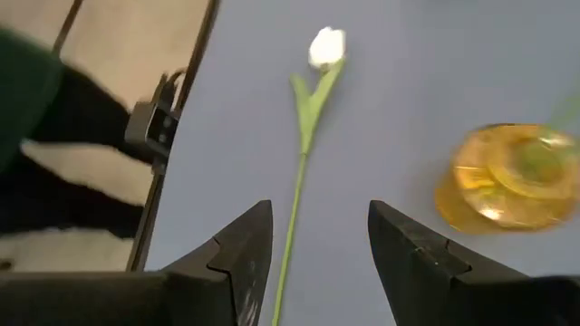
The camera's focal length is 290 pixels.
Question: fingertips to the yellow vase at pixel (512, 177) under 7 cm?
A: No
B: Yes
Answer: A: No

